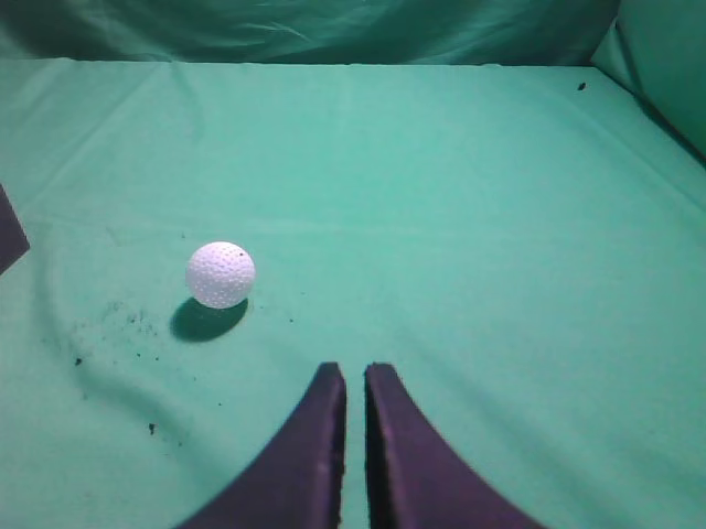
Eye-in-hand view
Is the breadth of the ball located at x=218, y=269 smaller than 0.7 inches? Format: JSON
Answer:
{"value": false}
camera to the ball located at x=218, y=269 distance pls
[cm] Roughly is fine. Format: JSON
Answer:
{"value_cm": 31}
